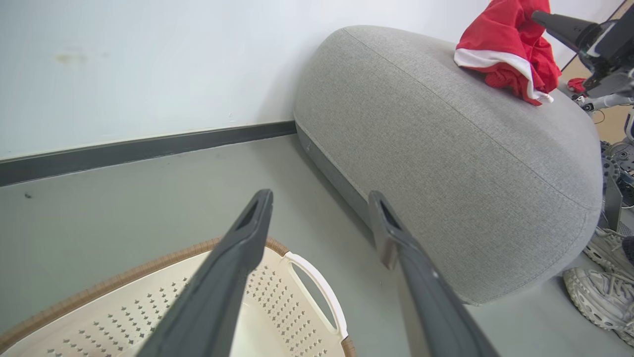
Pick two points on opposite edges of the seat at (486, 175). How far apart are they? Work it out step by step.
Physical size ~ 50.3 cm
Edge pixels: (323, 42), (579, 251)
Size in the image = sqrt((579 - 323)**2 + (251 - 42)**2) = 330 px
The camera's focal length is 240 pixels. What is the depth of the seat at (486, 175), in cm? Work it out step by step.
Distance = focal length * physical size / size in the image = 240 * 50.3 / 330 = 36.6 cm
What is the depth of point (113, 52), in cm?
32.1
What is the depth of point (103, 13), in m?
0.283
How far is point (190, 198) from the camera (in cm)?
44.1
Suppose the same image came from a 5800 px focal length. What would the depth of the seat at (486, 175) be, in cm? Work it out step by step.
Distance = focal length * physical size / size in the image = 5800 * 50.3 / 330 = 884.1 cm
